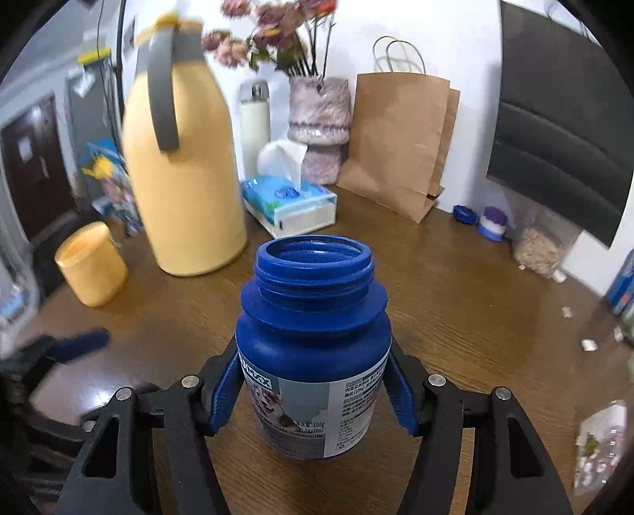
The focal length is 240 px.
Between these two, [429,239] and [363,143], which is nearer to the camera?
[429,239]

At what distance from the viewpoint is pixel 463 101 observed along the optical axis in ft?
1.004

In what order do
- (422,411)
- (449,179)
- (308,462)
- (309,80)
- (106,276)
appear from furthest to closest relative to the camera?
(449,179), (309,80), (106,276), (308,462), (422,411)

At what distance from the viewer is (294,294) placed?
7.0cm

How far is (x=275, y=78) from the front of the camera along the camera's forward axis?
0.465m

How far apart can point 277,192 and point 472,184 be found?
0.379 metres

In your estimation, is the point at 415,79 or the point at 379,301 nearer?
the point at 379,301

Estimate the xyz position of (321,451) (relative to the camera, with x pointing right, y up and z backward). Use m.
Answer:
(0.004, -0.082, -0.087)

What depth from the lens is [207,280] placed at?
0.278m

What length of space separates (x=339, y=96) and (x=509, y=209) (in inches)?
15.87

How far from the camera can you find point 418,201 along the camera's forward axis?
38.1 cm

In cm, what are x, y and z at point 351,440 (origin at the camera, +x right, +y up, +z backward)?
(1.7, -7.9, -9.1)

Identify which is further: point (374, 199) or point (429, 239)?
point (374, 199)

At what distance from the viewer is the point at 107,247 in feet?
0.763

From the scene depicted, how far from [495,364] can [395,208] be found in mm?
314

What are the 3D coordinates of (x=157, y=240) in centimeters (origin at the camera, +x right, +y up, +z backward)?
(-19.0, 3.5, -25.1)

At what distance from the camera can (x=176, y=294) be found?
0.844ft

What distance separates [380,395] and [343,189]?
41.6cm

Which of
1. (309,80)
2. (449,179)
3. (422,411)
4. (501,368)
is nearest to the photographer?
(422,411)

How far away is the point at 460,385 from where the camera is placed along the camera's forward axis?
0.175m

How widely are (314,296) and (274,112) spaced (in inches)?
24.61

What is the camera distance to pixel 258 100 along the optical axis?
0.376m

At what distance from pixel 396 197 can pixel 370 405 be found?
389mm
